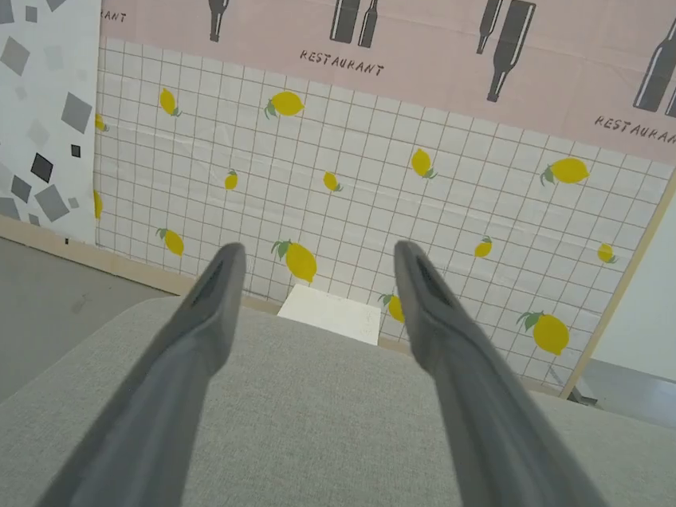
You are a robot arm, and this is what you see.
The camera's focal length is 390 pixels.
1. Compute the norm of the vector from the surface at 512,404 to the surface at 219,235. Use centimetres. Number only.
95.4
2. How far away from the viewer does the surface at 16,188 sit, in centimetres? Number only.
101.2
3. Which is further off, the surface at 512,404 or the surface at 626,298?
surface at 626,298
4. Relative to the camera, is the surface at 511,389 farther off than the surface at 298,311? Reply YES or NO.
NO
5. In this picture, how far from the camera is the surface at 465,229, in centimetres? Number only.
87.9
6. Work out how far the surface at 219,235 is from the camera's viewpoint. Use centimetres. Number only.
96.8
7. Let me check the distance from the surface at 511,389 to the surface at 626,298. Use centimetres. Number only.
121.0
